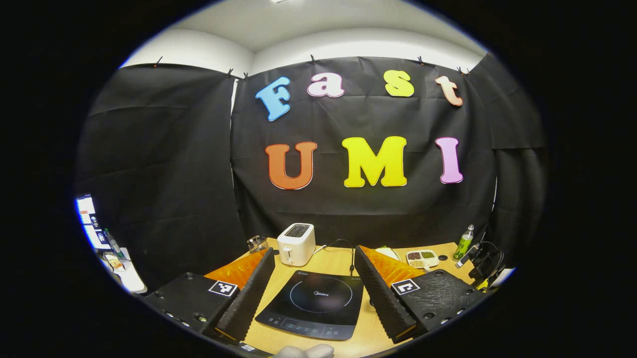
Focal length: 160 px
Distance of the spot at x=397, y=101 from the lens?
It's 0.687 metres away.
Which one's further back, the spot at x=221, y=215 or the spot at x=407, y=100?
The spot at x=221, y=215 is the farther one.
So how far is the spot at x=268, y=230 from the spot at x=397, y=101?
About 1.168 metres.
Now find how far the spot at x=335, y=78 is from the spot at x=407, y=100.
About 0.444 metres, straight-line.
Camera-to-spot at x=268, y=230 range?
Its depth is about 0.939 metres.
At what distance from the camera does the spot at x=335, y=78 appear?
The camera is 0.751 metres from the spot at x=335, y=78.
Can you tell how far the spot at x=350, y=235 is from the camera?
Somewhere near 0.819 metres.
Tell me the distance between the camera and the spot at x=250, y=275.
Around 0.087 metres.
